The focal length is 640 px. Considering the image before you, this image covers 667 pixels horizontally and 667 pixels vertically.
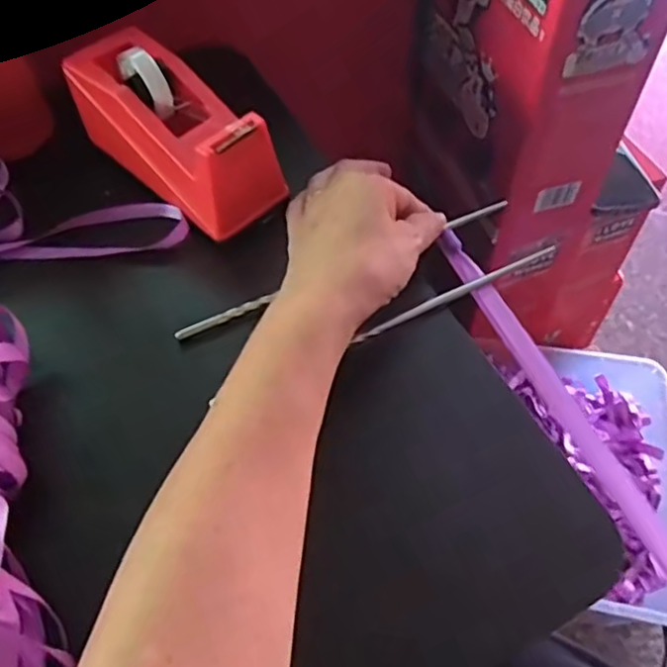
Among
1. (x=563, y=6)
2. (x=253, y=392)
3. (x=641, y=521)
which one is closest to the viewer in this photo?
(x=253, y=392)

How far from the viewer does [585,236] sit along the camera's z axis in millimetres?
711

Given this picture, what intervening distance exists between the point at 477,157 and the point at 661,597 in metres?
0.476

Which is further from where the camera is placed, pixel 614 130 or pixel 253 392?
pixel 614 130

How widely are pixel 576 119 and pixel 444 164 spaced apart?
0.614 feet

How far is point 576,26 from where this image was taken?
0.460 metres

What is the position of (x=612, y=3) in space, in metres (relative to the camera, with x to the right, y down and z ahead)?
(0.196, -0.232, 0.451)

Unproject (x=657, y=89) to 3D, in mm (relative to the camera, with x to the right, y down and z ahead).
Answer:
(898, -676, 1779)

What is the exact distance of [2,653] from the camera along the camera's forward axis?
249 mm

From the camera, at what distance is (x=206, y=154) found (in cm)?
35.9

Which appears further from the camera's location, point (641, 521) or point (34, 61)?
point (34, 61)

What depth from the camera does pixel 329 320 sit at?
0.299m

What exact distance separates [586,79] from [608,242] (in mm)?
290

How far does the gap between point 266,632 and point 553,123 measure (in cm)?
45.6

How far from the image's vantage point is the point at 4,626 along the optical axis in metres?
0.250

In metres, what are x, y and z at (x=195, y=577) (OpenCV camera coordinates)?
(-0.048, 0.085, 0.223)

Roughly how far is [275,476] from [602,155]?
0.481 m

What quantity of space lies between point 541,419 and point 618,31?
40.1 cm

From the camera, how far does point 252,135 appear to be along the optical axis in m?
0.370

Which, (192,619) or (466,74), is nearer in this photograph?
(192,619)

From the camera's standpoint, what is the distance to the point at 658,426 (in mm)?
735

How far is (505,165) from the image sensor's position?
1.913 feet

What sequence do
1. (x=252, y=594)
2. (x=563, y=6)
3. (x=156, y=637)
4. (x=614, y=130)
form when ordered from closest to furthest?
(x=156, y=637) → (x=252, y=594) → (x=563, y=6) → (x=614, y=130)
